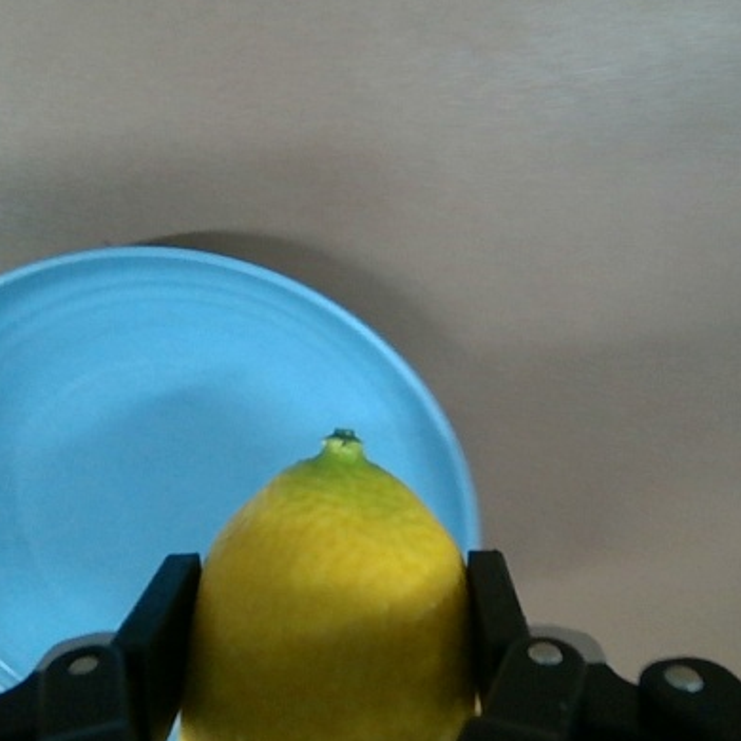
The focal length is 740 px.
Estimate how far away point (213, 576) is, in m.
0.14
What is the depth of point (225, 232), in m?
0.23
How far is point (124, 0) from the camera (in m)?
0.21
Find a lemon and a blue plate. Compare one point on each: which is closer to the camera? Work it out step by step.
Lemon: pixel (329, 622), depth ≈ 12.6 cm
Blue plate: pixel (71, 428), depth ≈ 23.7 cm
Comparison: 12.6 < 23.7
Answer: lemon
